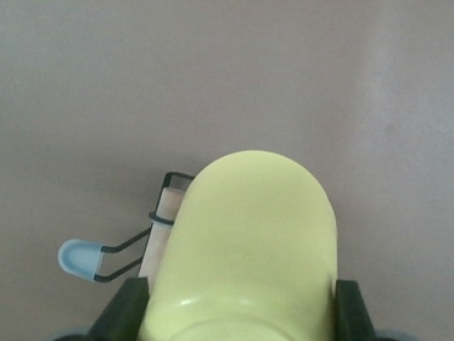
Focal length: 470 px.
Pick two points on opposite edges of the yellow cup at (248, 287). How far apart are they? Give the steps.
Actual size ≈ 5.4 cm
Edge pixels: (156, 284), (333, 290)
Size in the image = √((333 − 156)² + (290 − 284)²) = 177 px
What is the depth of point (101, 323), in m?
0.127
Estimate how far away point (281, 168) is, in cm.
19.4
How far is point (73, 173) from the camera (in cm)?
42.9
